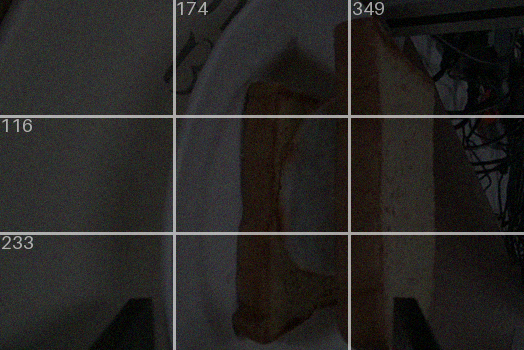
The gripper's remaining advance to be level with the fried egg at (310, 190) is 5.5 cm.
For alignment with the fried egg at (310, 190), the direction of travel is right.
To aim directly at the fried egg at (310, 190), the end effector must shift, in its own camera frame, up.
